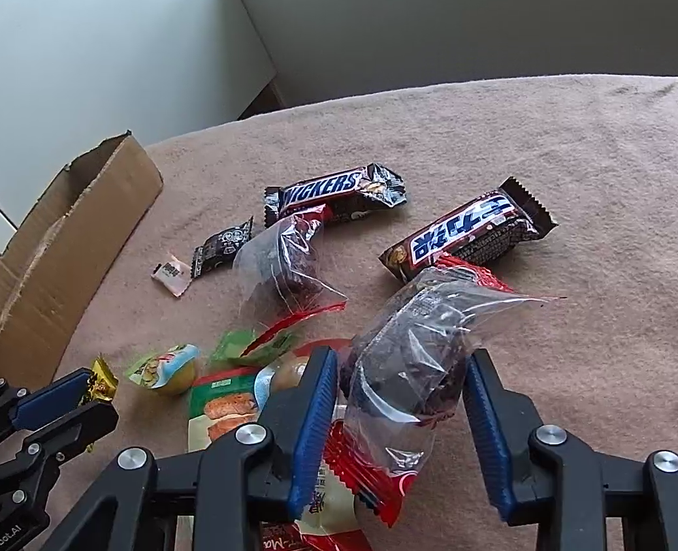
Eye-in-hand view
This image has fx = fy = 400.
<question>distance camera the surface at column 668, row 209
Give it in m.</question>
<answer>0.146 metres</answer>
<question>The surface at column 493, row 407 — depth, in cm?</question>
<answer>8.3 centimetres</answer>
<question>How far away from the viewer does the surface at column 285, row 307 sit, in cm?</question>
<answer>17.9 centimetres</answer>
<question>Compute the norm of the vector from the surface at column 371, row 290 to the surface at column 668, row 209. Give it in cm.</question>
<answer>15.6 centimetres</answer>
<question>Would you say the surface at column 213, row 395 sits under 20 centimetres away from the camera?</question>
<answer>Yes</answer>
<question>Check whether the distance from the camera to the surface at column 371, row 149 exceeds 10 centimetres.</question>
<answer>Yes</answer>
